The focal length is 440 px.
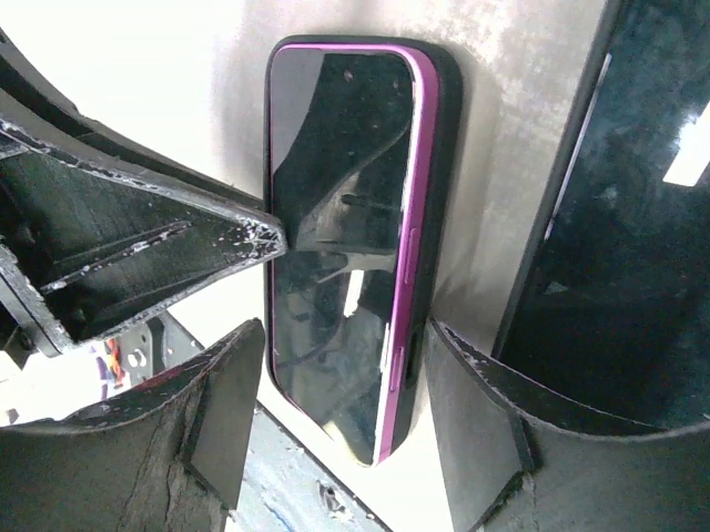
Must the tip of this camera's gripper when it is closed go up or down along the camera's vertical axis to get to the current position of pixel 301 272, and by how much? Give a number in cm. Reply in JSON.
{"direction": "up", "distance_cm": 1.9}

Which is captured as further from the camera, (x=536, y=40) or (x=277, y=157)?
(x=277, y=157)

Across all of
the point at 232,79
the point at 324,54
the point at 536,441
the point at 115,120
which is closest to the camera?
the point at 536,441

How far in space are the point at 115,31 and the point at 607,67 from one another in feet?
0.82

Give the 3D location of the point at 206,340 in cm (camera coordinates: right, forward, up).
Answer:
(-9.0, 26.4, -4.3)

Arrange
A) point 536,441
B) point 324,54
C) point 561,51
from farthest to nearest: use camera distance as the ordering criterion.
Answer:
point 324,54 → point 561,51 → point 536,441

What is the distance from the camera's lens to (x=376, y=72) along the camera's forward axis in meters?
0.12

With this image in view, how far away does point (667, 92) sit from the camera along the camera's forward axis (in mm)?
85

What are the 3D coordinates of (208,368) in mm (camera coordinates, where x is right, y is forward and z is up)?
(-33, 97, -22)

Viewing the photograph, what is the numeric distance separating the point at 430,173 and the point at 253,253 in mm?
75

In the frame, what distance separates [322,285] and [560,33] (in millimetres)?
105

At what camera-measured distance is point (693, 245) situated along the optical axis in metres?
0.09

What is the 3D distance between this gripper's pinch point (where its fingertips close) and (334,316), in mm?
11

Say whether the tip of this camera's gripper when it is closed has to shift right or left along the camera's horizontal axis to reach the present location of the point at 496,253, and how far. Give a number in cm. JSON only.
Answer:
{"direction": "right", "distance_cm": 4.6}

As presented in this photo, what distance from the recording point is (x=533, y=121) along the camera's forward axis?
0.369 feet

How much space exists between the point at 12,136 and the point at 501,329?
0.468 ft

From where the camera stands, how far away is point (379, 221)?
0.13 metres

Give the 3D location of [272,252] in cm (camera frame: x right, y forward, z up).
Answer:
(-3.1, 16.5, 0.7)

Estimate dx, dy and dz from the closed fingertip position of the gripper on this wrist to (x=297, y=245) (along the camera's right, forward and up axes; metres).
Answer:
(-0.018, 0.016, 0.029)

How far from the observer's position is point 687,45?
82 mm

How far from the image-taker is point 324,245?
0.15 m

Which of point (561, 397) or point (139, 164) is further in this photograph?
point (139, 164)

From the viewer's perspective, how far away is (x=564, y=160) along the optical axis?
0.10 m

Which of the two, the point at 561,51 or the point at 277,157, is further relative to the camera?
the point at 277,157

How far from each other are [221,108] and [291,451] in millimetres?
176

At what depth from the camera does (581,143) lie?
9.8 cm

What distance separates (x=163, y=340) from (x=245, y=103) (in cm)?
19.0
